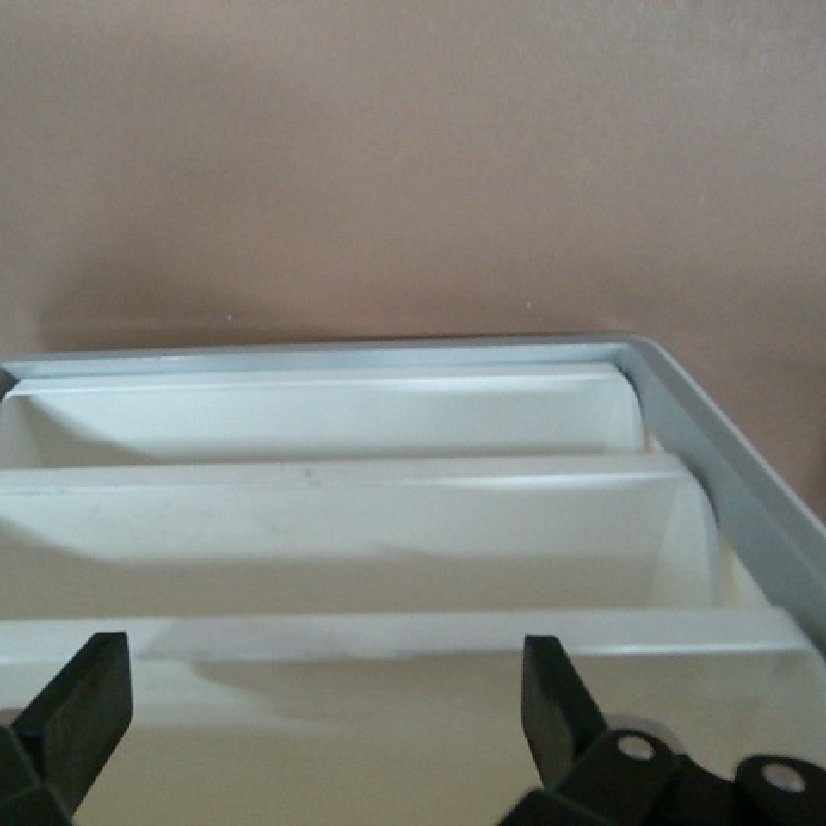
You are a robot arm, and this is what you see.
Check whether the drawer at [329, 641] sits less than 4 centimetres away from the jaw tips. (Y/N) Y
